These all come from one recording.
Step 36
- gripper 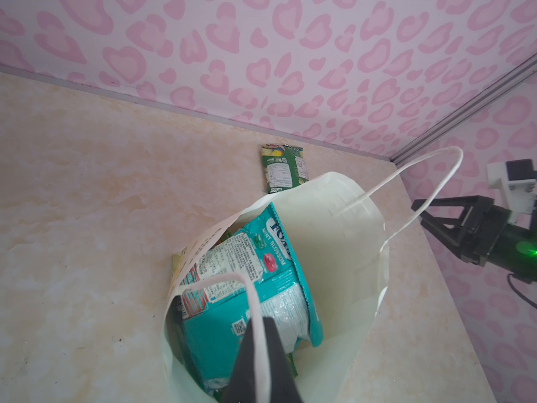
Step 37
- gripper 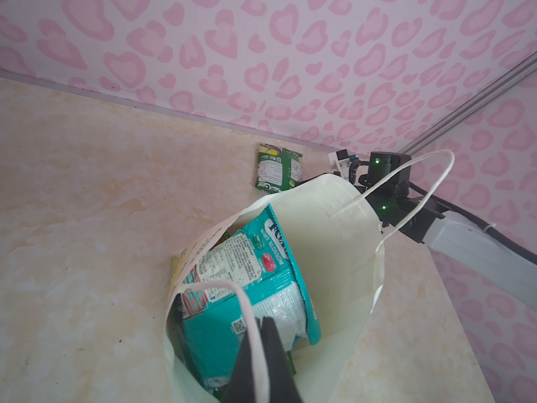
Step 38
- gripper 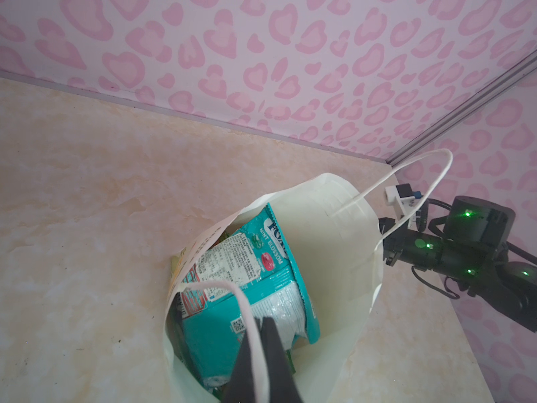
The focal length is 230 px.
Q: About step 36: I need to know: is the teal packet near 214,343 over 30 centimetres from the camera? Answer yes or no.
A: No.
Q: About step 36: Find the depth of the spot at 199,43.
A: 43.0 centimetres.
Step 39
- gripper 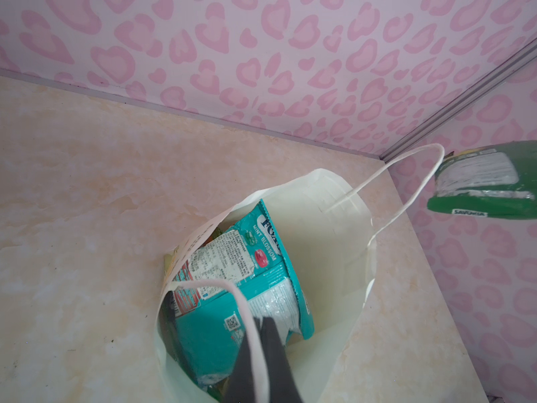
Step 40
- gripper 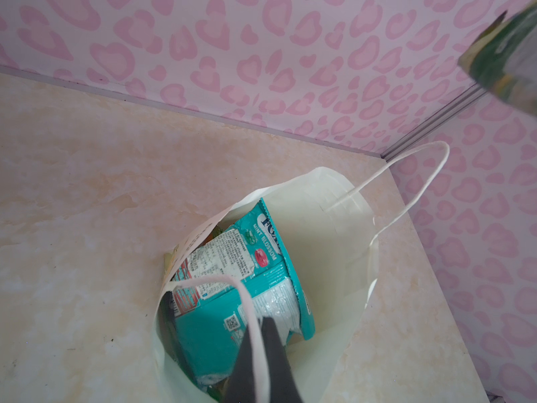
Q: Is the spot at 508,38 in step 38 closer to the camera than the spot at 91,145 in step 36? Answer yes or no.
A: No.
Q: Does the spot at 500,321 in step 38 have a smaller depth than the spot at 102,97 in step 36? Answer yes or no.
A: No.
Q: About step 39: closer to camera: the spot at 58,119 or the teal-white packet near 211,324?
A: The teal-white packet near 211,324.
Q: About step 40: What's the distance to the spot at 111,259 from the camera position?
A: 33.5 centimetres.
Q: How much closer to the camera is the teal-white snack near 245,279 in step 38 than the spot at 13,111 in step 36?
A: 14.0 centimetres.
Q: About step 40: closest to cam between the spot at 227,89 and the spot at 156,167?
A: The spot at 156,167.
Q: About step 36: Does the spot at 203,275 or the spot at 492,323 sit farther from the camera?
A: The spot at 492,323.
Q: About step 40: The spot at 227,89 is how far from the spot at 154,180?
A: 26.5 centimetres.
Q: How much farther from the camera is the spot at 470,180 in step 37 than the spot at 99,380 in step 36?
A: 43.4 centimetres.
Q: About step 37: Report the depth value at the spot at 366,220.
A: 28.9 centimetres.
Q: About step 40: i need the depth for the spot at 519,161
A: 62.0 centimetres.
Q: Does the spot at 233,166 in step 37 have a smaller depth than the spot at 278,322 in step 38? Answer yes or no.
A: No.
